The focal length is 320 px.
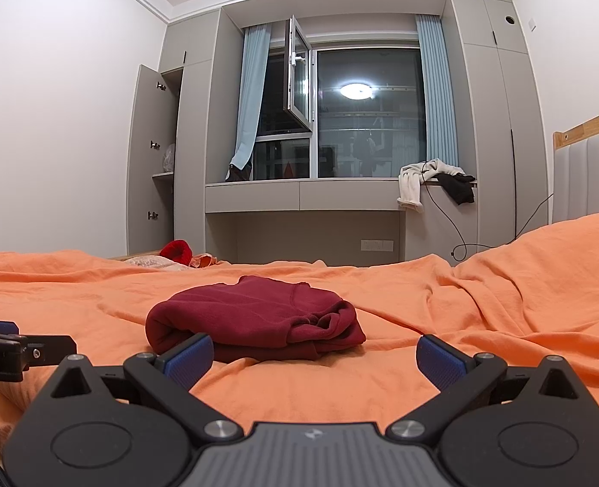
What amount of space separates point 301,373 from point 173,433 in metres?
0.24

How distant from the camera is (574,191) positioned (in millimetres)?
1019

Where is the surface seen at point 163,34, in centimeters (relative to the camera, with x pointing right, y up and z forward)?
(-123.2, 187.7, 221.5)

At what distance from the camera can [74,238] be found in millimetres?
1662

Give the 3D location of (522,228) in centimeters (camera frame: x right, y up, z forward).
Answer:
(134.7, 10.8, 159.0)

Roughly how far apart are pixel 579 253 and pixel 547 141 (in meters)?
1.79

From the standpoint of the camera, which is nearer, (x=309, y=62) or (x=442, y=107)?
(x=442, y=107)

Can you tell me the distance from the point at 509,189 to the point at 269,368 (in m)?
2.03

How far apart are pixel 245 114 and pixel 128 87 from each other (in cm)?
101.4

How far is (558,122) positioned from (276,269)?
6.430 ft

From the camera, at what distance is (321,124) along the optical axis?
9.169 ft

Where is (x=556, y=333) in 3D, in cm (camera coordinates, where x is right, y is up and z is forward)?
(29.9, -10.1, 27.1)

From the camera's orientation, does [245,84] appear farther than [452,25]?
Yes

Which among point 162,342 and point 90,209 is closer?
point 162,342

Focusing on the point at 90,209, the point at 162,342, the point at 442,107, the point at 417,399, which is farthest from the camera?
the point at 442,107

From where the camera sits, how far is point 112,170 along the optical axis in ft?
6.39

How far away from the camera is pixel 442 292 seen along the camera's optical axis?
19.70 inches

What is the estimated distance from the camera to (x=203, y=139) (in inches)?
85.71

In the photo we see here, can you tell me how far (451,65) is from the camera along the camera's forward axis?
205.4 cm

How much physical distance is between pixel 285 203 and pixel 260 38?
5.601 ft

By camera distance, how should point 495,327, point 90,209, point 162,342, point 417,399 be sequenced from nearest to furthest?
point 417,399 → point 162,342 → point 495,327 → point 90,209

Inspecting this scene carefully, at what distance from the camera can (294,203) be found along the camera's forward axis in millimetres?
2058

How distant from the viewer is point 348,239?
2.51 m
